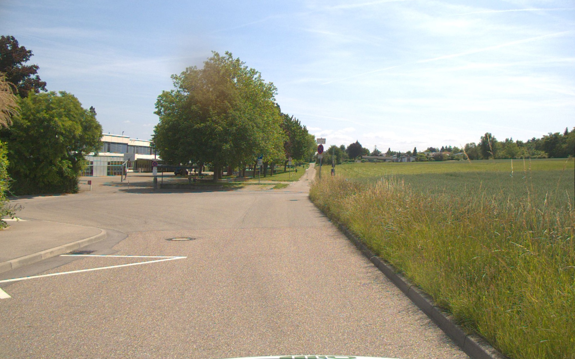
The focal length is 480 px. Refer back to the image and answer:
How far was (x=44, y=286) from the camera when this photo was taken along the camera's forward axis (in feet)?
21.6

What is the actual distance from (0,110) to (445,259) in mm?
11692

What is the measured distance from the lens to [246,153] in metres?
52.0

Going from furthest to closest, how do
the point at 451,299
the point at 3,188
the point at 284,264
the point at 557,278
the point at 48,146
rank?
the point at 48,146
the point at 3,188
the point at 284,264
the point at 451,299
the point at 557,278

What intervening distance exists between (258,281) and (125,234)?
7.94m

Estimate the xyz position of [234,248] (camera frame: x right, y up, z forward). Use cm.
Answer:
(-125, -150, 1051)

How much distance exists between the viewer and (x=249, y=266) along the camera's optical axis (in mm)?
8381

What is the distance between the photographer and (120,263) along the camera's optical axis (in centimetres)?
846

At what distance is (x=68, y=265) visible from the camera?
322 inches

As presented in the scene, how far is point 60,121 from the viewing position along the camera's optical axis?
135 ft

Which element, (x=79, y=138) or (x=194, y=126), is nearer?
(x=79, y=138)

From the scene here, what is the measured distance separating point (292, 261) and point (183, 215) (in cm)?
1251

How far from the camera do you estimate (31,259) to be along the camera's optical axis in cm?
822

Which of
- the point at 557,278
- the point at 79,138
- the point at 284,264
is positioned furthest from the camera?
the point at 79,138

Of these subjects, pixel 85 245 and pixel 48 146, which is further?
pixel 48 146

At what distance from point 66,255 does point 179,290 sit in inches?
151

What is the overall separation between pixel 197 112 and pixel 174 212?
3000 centimetres

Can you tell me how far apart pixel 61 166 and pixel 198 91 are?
16.8 metres

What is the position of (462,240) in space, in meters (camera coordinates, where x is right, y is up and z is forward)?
(2.15, -0.78, 6.11)

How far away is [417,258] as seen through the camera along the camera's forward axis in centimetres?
695

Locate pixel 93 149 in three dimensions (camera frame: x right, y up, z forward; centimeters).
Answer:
(-1921, 248, 4672)

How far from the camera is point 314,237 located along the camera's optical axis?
12444mm

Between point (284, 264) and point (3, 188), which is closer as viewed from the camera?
point (284, 264)
